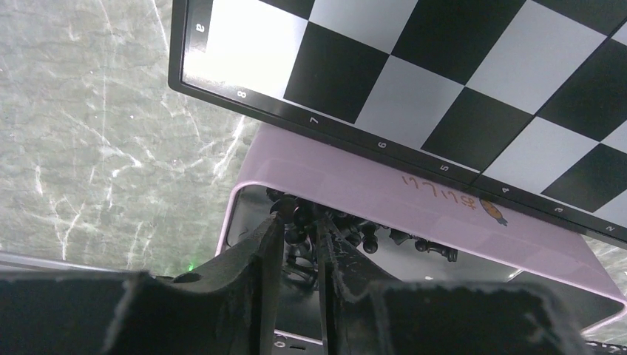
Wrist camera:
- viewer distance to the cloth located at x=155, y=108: Can't see any cloth.
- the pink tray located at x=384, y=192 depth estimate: 0.134 m.
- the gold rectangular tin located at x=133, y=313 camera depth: Gold rectangular tin not found.
